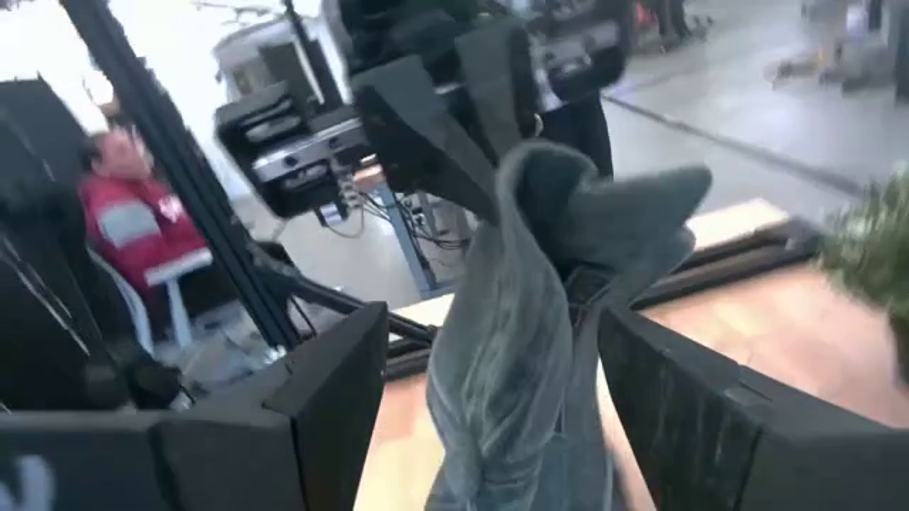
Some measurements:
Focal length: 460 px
Which way to the plant at column 867, row 243 from the tool tip, left or right? Pretty sure it's right.
How far past the fingertips, in the pointing direction, is the plant at column 867, row 243? 10.0 inches in the pointing direction.
